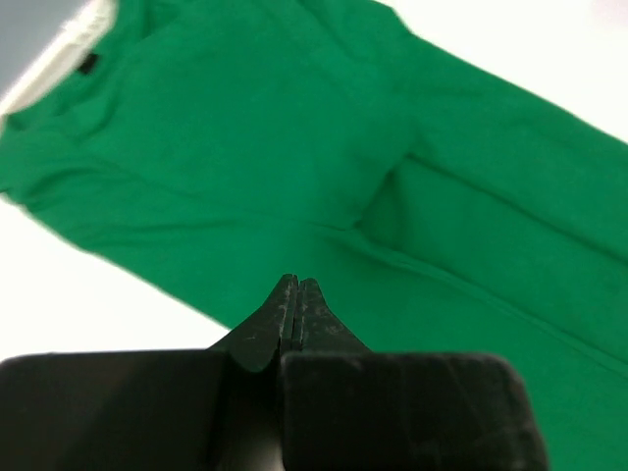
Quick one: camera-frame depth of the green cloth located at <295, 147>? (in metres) About 0.252 meters
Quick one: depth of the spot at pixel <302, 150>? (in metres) About 0.252 meters
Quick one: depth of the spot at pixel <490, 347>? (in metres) About 0.250 meters
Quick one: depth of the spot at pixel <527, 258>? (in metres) About 0.255 meters
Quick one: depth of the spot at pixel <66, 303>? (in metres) About 0.248 meters
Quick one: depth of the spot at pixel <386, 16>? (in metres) About 0.263 meters
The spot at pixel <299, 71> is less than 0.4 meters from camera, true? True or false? True
